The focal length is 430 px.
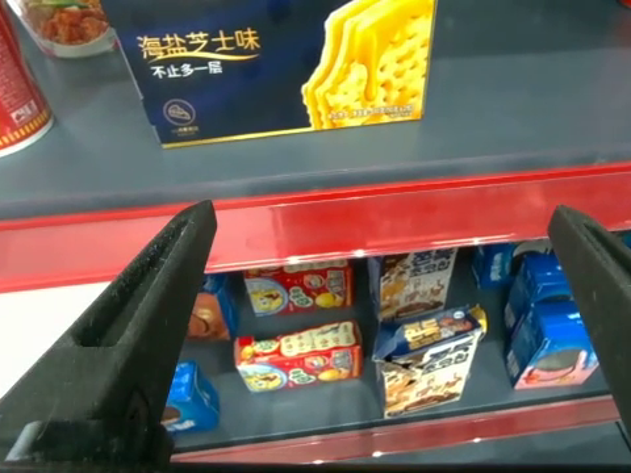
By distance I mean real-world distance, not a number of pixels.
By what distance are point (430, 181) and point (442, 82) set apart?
10.2 centimetres

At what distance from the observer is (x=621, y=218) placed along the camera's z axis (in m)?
0.245

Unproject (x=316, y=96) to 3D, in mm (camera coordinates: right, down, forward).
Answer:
(1, -81, 249)

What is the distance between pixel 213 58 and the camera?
227 mm

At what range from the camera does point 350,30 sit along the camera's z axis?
0.735ft

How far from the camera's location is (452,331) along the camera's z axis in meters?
0.444

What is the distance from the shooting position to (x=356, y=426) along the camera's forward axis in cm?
53.2

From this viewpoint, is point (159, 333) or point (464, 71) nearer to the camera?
point (159, 333)

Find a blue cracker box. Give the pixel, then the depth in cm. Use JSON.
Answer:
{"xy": [283, 66], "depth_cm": 23.3}

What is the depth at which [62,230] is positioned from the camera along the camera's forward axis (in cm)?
23.4

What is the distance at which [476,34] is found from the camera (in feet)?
1.125

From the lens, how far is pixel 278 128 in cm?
26.0

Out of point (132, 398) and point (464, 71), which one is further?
point (464, 71)

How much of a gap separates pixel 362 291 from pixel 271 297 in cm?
13.6

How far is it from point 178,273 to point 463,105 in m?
0.236

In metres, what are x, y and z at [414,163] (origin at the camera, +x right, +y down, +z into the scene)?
(0.056, -0.041, 0.239)

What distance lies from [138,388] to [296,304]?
1.783 ft

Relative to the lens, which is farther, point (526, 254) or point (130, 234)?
point (526, 254)
